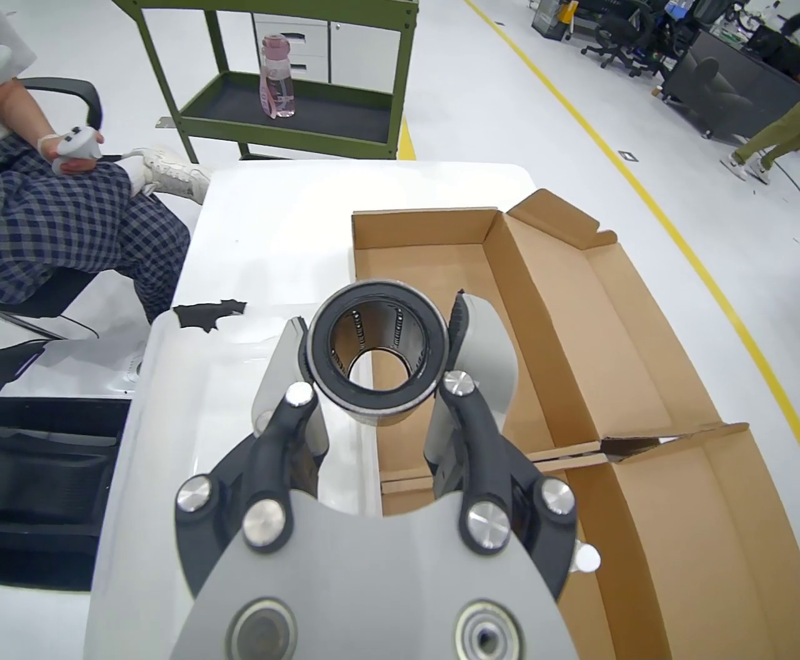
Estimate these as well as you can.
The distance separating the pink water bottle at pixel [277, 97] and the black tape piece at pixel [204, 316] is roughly 960 mm.
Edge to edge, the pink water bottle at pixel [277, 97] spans 91 mm.
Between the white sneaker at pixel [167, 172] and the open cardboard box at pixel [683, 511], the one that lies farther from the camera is the white sneaker.
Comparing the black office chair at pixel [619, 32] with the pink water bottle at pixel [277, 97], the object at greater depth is the black office chair.
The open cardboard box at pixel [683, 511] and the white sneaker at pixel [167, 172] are 961 mm apart.
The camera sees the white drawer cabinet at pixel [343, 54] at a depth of 1543 mm.
